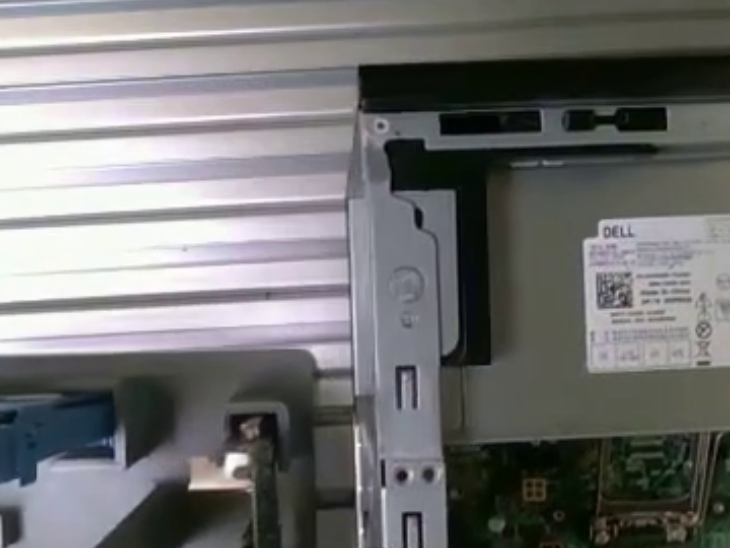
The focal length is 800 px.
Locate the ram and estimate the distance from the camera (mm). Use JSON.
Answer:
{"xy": [264, 532], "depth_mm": 296}

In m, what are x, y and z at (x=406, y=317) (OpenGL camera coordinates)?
(0.011, -0.012, -0.209)

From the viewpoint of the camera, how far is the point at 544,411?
0.734ft

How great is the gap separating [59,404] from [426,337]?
0.150 meters

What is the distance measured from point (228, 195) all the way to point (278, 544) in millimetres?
162

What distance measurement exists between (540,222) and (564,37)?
0.631 ft

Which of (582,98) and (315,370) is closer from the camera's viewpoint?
(582,98)

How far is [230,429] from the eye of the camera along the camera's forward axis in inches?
13.00

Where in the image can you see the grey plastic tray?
(55, 471)

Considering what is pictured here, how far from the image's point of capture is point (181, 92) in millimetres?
380

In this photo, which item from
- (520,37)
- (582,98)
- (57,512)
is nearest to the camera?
(582,98)

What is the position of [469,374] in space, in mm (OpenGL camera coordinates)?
(29, -28, -223)

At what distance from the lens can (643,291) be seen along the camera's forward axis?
0.745 ft

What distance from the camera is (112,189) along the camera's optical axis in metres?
0.376

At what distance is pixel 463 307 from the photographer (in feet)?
0.693

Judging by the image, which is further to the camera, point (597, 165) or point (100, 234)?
point (100, 234)

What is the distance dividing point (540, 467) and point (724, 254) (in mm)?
163

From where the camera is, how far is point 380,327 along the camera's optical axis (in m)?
0.208

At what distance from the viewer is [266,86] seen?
382mm
